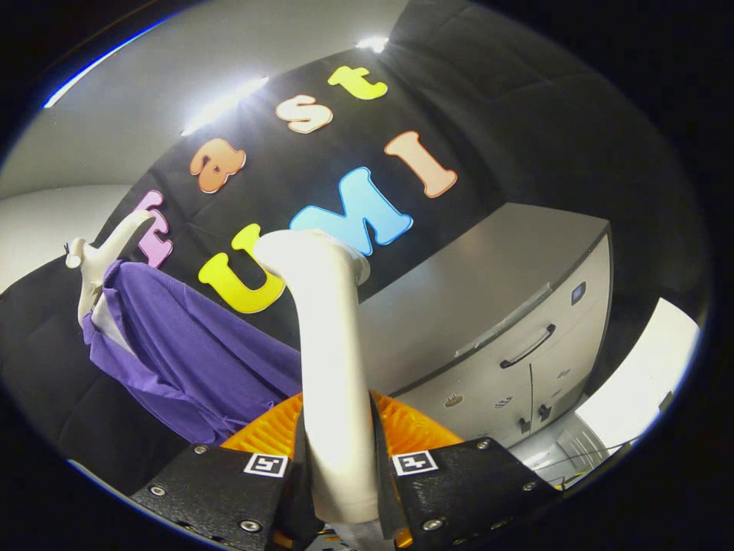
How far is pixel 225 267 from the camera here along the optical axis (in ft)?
2.583

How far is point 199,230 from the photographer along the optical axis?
75.5 centimetres

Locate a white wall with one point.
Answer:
(40,229)

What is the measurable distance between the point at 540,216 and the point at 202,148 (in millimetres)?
1121

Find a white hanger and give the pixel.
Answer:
[98,260]

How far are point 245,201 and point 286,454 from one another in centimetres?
88.3

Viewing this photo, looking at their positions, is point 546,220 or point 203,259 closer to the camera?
point 546,220

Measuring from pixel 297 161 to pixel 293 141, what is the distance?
3.98 inches

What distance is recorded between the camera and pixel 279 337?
83.8cm

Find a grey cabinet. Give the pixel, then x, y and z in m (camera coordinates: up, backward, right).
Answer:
[514,321], at (-0.066, -0.284, 0.195)

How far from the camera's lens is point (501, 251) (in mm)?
438

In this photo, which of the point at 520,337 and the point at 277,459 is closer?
the point at 277,459

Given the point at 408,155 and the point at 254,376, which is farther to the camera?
the point at 408,155

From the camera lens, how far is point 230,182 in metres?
0.744

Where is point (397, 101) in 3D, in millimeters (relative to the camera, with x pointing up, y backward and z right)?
(774, -741, 143)

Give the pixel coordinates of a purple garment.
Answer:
(186, 344)

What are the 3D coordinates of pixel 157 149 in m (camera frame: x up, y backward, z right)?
(0.767, -0.766, -1.028)

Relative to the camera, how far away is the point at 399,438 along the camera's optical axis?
8.2 cm

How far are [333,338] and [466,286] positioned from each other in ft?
1.144

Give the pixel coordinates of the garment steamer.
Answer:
[331,344]

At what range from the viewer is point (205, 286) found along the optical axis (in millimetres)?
783

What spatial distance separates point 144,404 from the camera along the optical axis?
0.295 metres
